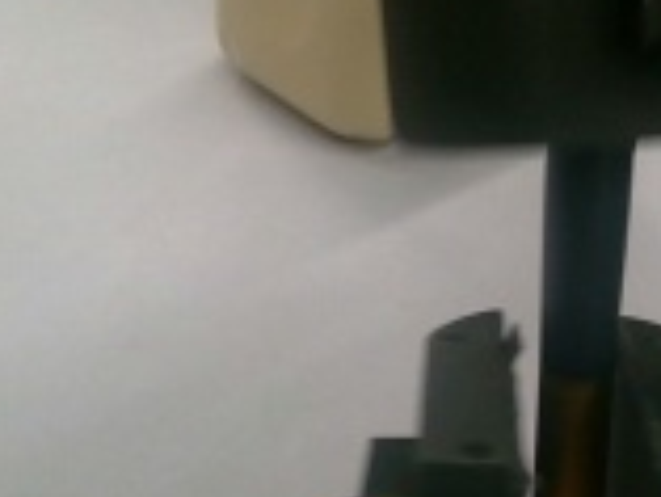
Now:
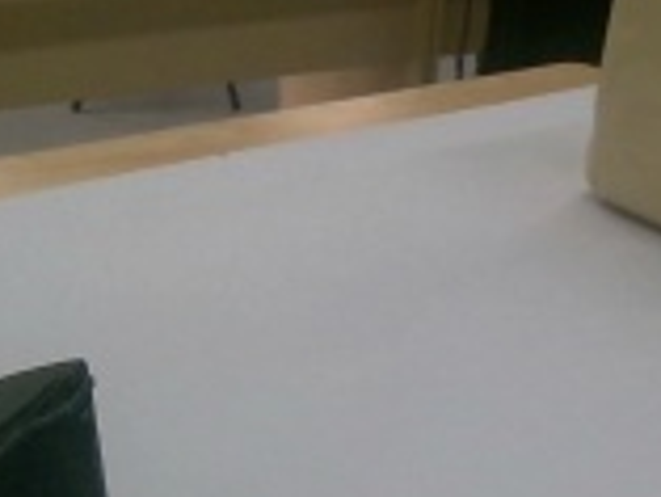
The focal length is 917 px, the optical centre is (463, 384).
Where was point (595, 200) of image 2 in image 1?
[232, 72]
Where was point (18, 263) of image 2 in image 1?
out of view
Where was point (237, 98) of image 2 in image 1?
out of view
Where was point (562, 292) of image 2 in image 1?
[122, 241]
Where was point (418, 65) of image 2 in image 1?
out of view
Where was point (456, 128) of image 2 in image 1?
out of view
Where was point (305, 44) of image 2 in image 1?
out of view
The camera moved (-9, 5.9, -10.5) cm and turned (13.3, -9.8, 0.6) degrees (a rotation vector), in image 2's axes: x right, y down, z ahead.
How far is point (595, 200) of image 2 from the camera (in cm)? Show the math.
Match in image 1: (232, 72)
Lens distortion: small
Corrected for the turn = (232, 72) rotated by (-13.3, 9.8, -0.6) degrees = (399, 303)
Disparity in x = 399 - 595 = -196 px
Pixels from centre = 399 - 463 = -64 px
Depth = (focal length * move right - pixels from centre * move ahead) / disparity = (917 * (-9) - (-64) * (-10.5)) / (-196) = (-8253 - 672) / (-196) = -8925 / (-196) = 45.5 cm
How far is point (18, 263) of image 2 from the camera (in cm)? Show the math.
Match in image 1: out of view, so can't triangulate
Estimated depth ~ 34.8 cm
